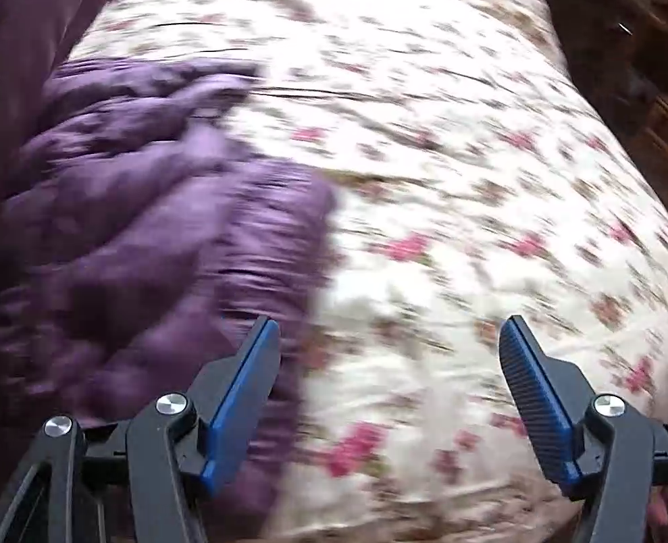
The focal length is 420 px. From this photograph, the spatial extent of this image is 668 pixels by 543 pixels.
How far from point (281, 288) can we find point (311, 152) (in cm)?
13.5

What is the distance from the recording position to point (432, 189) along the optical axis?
27.6 centimetres

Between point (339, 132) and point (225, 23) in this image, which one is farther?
point (225, 23)

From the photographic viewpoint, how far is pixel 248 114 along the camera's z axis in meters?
0.293

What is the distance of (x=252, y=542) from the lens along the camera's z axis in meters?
0.159

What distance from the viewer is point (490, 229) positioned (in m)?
0.262

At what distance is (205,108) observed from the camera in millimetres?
265

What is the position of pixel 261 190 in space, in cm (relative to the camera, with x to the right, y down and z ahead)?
(-3.7, -4.0, 20.3)

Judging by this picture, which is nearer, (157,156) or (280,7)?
(157,156)

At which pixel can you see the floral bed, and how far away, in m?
[455,148], 0.305 m

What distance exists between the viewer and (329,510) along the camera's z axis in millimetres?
169

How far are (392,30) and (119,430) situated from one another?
0.454 m

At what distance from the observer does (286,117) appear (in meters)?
0.296

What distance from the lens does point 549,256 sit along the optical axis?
254 millimetres

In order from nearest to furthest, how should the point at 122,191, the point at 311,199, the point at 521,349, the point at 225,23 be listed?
1. the point at 521,349
2. the point at 122,191
3. the point at 311,199
4. the point at 225,23

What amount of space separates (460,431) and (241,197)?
157 mm

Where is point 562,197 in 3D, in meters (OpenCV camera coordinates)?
(0.181, -0.056, 0.290)

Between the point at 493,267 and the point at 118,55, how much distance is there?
1.263 ft
